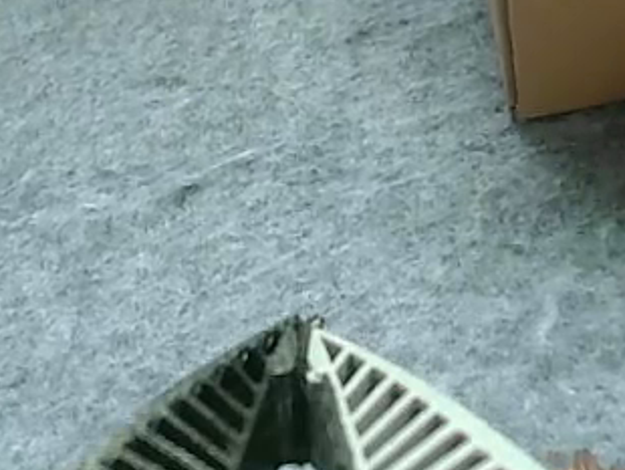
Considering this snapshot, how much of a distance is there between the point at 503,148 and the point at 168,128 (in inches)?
3.38

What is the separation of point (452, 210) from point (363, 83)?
43mm

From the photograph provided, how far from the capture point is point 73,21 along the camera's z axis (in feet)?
0.858

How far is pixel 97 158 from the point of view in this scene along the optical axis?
0.236 meters

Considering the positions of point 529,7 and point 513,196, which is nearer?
point 529,7

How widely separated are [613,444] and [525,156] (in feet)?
0.214

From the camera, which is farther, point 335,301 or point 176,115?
point 176,115

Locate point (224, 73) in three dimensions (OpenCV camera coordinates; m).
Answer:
(-0.023, -0.042, 0.236)

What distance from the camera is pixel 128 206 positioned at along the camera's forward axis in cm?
22.6

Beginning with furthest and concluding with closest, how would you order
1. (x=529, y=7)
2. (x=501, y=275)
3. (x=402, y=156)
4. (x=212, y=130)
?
1. (x=212, y=130)
2. (x=402, y=156)
3. (x=501, y=275)
4. (x=529, y=7)

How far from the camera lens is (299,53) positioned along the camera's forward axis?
9.13 inches

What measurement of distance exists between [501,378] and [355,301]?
36 millimetres

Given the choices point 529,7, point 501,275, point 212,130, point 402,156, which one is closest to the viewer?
point 529,7

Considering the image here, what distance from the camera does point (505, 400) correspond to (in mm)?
178

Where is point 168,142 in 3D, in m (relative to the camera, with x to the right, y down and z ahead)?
(-0.036, -0.024, 0.232)

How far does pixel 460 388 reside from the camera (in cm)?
18.1

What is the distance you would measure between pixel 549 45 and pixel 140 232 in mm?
106

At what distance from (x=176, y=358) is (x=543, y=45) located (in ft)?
0.338

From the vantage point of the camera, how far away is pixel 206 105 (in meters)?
0.233

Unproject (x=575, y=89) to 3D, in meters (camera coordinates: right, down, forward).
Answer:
(0.056, -0.031, 0.192)

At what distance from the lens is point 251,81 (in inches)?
9.16

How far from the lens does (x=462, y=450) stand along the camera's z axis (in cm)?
10.1

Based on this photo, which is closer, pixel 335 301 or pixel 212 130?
pixel 335 301
